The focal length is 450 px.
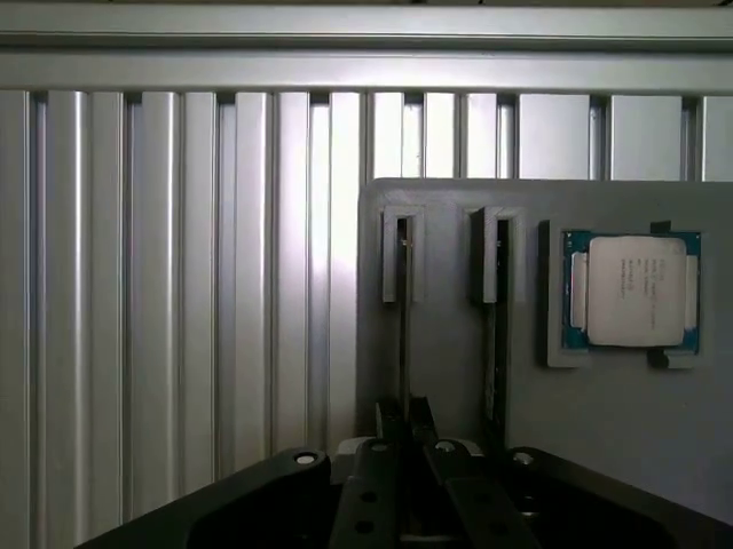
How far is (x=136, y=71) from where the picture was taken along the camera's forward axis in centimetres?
19.1

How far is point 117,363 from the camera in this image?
0.191 meters

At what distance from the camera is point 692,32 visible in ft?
0.621

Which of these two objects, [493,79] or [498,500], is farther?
[493,79]

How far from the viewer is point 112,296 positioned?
0.628 feet

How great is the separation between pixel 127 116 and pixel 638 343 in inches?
9.02

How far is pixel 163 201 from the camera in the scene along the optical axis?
0.191 metres

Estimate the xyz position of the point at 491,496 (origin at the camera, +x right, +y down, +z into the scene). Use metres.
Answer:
(0.023, 0.040, 0.083)

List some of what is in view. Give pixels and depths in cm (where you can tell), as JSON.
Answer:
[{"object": "grey holder", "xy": [446, 230], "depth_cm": 18.4}, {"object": "processor chip", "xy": [633, 293], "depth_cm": 17.0}, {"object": "ram", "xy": [403, 333]}]

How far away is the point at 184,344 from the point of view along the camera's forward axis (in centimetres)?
19.2

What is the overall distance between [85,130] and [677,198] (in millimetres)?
251

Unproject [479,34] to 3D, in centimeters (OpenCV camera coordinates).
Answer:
(4.8, -10.4, 18.9)

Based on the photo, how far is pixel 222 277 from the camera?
19.3 cm

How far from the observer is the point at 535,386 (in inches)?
7.25

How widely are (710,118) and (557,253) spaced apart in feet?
0.316

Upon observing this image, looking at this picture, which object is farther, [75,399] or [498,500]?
[75,399]

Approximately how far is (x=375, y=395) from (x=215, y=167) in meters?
0.118

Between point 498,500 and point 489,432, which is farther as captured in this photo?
point 489,432
